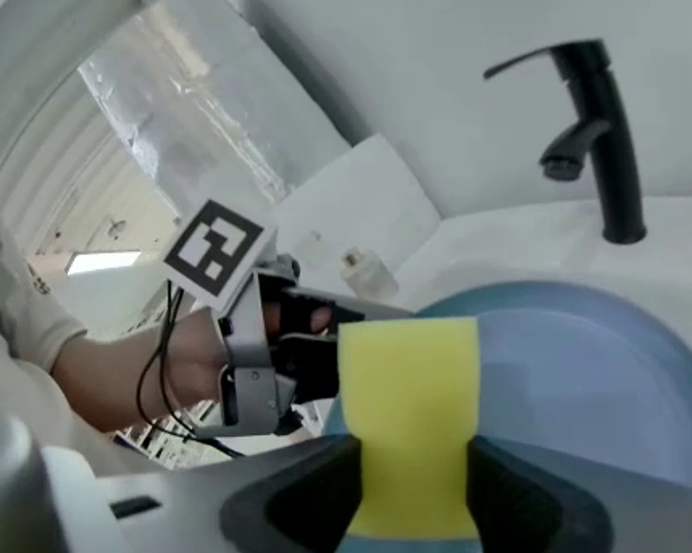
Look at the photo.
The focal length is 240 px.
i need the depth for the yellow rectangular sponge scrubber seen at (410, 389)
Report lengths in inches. 3.4in.
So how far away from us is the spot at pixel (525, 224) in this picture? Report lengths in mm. 271mm.
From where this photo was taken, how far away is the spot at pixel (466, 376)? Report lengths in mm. 80mm.
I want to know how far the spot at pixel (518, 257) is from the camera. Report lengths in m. 0.246m.
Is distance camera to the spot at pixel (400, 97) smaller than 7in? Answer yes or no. No.
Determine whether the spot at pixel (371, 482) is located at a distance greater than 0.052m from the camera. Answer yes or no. Yes.
